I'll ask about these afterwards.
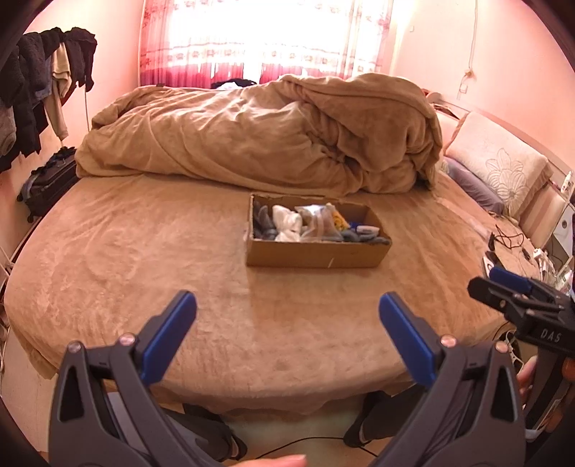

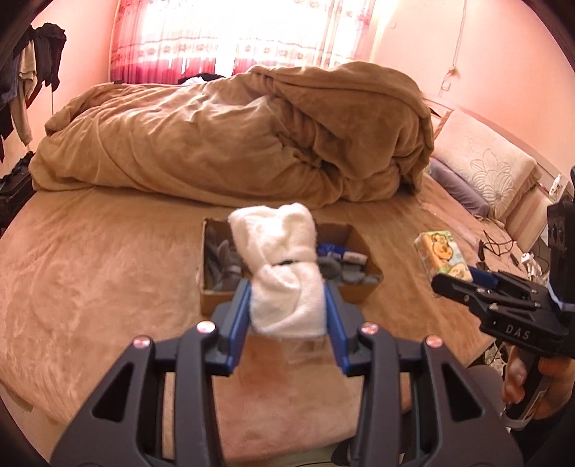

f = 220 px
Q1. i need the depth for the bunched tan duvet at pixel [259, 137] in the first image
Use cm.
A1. roughly 49.4 cm

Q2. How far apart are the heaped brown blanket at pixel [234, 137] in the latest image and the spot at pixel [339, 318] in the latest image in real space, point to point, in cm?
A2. roughly 38.9 cm

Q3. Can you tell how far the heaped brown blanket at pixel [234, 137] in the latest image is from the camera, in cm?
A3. roughly 38.5 cm

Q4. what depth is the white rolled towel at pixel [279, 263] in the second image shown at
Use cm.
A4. roughly 11.8 cm

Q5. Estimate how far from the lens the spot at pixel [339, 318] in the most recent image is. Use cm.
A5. roughly 8.5 cm

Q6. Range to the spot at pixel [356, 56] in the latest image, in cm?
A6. roughly 208.7 cm

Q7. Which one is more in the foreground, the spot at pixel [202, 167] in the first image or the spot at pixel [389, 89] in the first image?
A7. the spot at pixel [389, 89] in the first image

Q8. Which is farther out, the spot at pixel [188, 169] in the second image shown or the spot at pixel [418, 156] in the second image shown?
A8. the spot at pixel [418, 156] in the second image shown

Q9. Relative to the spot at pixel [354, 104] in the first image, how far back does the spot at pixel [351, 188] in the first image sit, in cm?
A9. roughly 17.6 cm

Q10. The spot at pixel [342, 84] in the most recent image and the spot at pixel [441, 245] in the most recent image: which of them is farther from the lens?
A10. the spot at pixel [342, 84] in the most recent image

